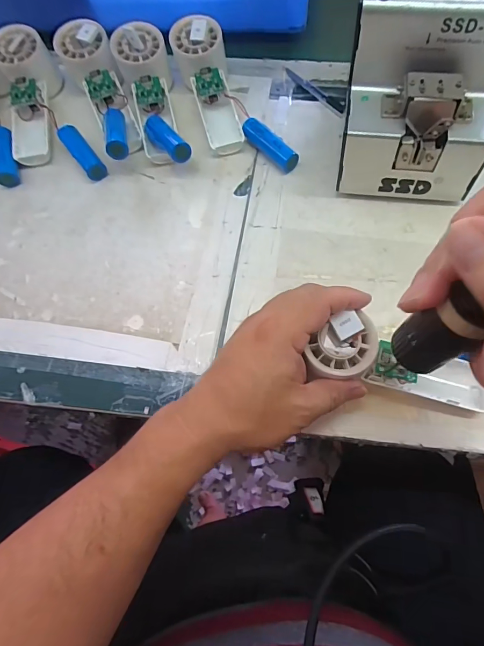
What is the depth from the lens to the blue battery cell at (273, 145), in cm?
41.5
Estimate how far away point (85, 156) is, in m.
0.41
